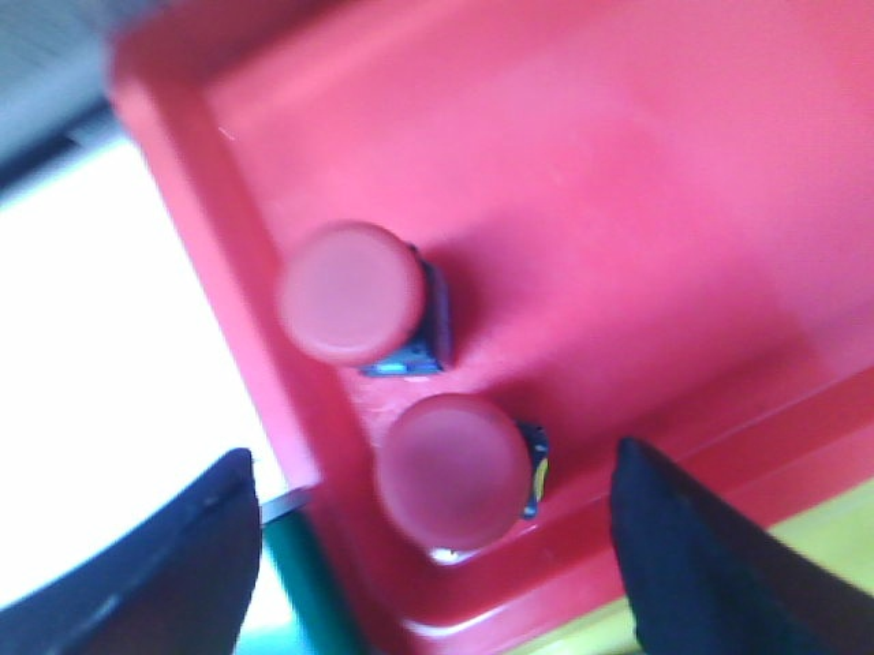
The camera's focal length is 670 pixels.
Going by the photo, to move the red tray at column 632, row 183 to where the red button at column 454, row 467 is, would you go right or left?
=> Left.
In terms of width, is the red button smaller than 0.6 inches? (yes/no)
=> No.
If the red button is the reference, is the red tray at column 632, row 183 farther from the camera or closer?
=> Farther.
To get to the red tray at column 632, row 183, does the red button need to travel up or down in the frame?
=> Up.
